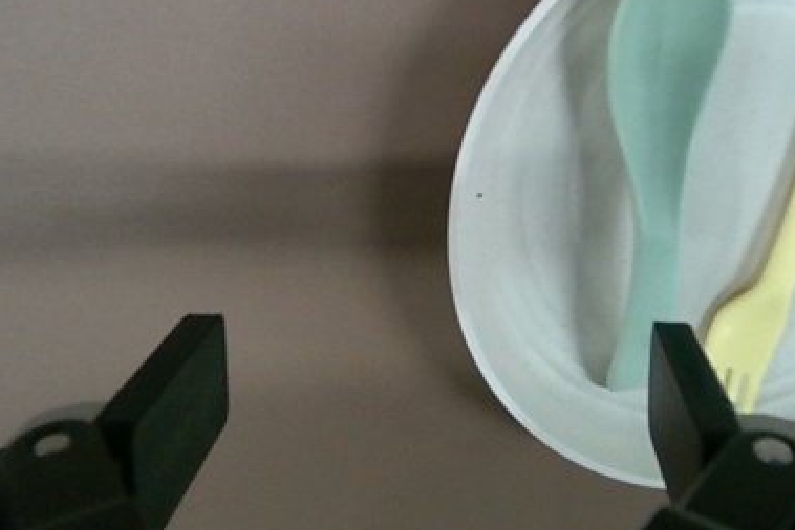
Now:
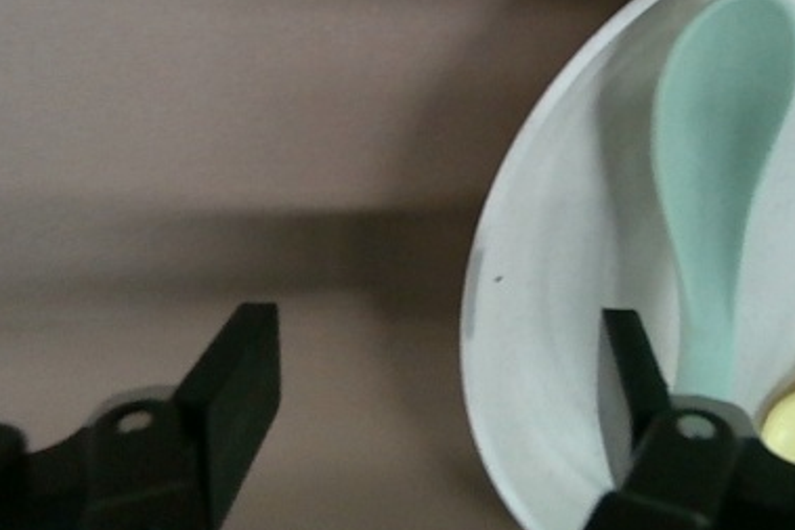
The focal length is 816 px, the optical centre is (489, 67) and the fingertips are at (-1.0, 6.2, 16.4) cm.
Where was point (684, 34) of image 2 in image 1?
out of view
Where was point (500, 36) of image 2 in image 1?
out of view
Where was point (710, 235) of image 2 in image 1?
[659, 161]
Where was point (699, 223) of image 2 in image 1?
[649, 150]
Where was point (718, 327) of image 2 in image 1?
[668, 244]
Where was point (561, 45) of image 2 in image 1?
out of view
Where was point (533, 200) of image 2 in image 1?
[506, 133]
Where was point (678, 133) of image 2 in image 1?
[629, 72]
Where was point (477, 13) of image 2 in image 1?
out of view
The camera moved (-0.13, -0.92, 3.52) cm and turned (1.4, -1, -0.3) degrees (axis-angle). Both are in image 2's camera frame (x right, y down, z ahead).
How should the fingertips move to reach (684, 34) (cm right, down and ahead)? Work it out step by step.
Same point in image 1: out of view, so can't triangulate
Depth ≈ 18.2 cm
Right of the camera = (x - centre x) · depth / focal length = (684 - 489) · 18.2 / 816 = 4.3 cm
Down from the camera = (y - centre y) · depth / focal length = (34 - 67) · 18.2 / 816 = -0.7 cm
Offset = (right, down, depth) - fingertips = (4.3, -0.7, 18.2) - (-1.0, 6.2, 16.4) = (5.3, -6.9, 1.8) cm
Between the fingers? no
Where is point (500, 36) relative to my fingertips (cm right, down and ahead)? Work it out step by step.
Same point in image 1: out of view, so can't triangulate
Depth ≈ 19.6 cm
Right of the camera = (x - centre x) · depth / focal length = (500 - 489) · 19.6 / 816 = 0.3 cm
Down from the camera = (y - centre y) · depth / focal length = (36 - 67) · 19.6 / 816 = -0.7 cm
Offset = (right, down, depth) - fingertips = (0.3, -0.7, 19.6) - (-1.0, 6.2, 16.4) = (1.3, -6.9, 3.2) cm
Between the fingers? no
